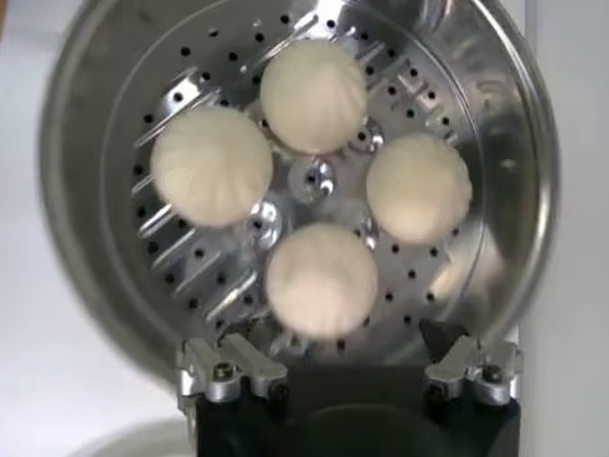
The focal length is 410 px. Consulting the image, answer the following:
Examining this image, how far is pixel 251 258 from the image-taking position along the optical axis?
29.2cm

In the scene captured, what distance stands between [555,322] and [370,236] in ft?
1.053

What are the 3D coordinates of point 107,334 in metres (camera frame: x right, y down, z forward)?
(-0.097, 0.052, 0.206)

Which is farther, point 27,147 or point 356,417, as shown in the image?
point 27,147

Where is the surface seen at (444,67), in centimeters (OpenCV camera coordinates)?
(10.9, -12.4, 31.4)

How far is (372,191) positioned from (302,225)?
0.056 meters

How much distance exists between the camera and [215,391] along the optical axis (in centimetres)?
14.2

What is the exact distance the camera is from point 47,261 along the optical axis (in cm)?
41.2

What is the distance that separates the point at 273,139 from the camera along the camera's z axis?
0.986ft

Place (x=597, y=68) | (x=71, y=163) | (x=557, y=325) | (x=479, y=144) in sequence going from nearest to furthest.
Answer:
(x=71, y=163) → (x=479, y=144) → (x=557, y=325) → (x=597, y=68)

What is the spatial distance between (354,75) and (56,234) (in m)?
0.195

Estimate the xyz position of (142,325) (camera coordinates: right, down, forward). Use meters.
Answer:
(-0.096, 0.058, 0.248)

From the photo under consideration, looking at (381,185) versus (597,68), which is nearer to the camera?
(381,185)

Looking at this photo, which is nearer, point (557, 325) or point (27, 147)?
point (27, 147)

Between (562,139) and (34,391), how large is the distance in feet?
2.149

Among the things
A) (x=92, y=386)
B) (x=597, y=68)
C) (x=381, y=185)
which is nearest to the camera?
(x=381, y=185)

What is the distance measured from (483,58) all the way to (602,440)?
1.550 ft

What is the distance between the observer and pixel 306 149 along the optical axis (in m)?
0.289

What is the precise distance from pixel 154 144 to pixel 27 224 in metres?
0.219

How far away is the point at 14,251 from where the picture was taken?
0.409 metres

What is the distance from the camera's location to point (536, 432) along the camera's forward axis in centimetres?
45.4

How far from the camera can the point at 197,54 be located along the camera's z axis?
0.973 feet

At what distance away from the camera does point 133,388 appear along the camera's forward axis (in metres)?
0.406
